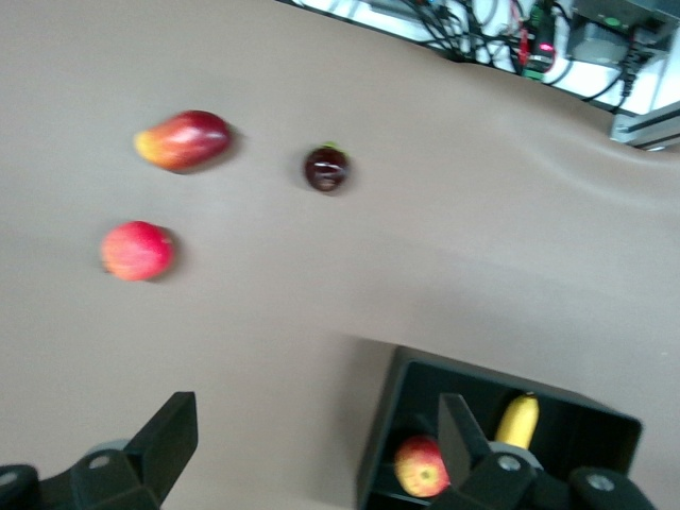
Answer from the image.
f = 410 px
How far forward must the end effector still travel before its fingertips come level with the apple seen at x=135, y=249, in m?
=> The forward offset of the apple seen at x=135, y=249 from the gripper's fingertips along the gripper's pointing direction is 0.350 m.
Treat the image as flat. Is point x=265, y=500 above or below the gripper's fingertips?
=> Point x=265, y=500 appears below the gripper's fingertips in the image.
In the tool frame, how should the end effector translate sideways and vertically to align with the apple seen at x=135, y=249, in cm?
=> To center the apple seen at x=135, y=249 on the tool axis, the gripper moves 24.9 cm to the left and 4.5 cm up.
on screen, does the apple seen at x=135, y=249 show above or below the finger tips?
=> In the frame, the apple seen at x=135, y=249 is above the finger tips.
